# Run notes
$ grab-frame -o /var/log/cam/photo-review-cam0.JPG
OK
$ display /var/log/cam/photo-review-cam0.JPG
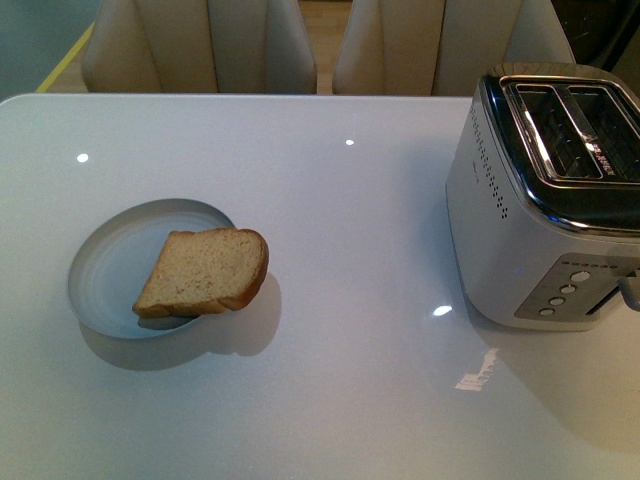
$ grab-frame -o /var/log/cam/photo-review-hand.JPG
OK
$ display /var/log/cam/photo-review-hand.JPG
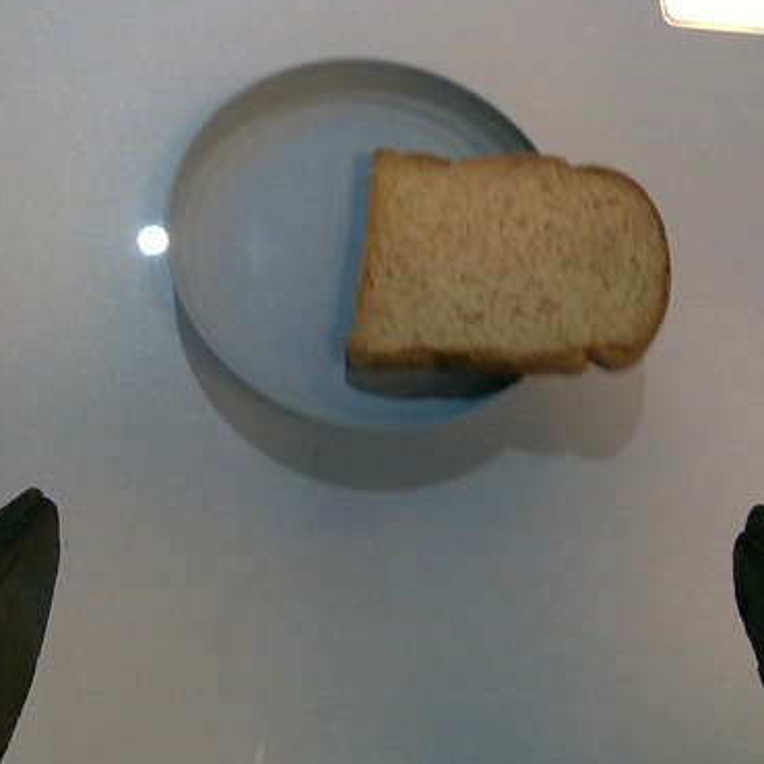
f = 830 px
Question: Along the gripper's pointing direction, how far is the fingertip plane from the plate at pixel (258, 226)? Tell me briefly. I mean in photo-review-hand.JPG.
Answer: Estimated 30.1 centimetres.

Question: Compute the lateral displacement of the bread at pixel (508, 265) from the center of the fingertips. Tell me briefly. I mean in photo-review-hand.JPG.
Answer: Close to 7.9 centimetres to the right.

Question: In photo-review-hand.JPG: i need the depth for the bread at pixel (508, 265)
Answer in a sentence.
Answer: The depth is 37.4 centimetres.

